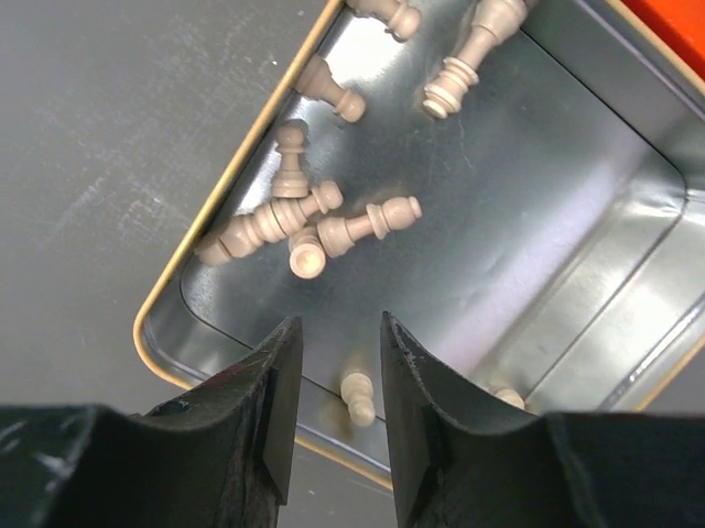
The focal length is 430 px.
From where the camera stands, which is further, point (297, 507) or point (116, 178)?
point (297, 507)

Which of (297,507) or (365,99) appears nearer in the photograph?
(365,99)

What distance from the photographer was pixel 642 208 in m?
0.201

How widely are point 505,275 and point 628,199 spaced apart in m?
0.066

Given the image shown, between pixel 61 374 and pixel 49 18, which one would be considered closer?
pixel 49 18

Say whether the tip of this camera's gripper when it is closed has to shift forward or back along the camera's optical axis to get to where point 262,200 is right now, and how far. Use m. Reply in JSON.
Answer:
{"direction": "forward", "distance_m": 0.037}

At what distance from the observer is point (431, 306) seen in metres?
0.208

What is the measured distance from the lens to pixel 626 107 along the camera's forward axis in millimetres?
178

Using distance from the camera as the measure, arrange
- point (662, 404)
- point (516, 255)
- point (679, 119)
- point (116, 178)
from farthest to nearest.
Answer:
point (662, 404)
point (516, 255)
point (116, 178)
point (679, 119)

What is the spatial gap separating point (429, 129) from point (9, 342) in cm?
21.7

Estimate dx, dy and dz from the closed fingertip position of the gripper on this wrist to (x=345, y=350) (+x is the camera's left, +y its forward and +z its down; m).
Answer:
(0.000, 0.063, 0.020)

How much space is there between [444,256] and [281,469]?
0.130 metres

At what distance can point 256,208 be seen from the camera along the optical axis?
174mm

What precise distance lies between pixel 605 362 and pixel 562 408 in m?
0.029

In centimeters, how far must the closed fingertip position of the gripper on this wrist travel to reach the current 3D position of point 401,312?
6.5

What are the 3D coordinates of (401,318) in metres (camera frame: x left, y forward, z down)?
(-0.024, 0.209, 0.025)

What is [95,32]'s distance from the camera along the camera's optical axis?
0.167m

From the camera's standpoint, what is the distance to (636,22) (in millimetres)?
128

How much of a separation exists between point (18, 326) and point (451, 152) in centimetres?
21.4

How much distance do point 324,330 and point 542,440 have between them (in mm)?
176

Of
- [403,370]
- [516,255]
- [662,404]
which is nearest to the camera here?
[403,370]

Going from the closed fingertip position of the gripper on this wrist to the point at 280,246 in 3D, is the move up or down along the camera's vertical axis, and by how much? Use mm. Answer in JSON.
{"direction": "up", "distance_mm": 29}

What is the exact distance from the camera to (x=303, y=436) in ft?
0.544

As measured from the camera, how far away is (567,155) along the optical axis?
191mm

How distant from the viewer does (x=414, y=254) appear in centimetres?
20.0

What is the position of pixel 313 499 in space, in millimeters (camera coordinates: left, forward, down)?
(22, 243, 132)

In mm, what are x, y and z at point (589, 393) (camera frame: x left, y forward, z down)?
(-107, 193, 57)
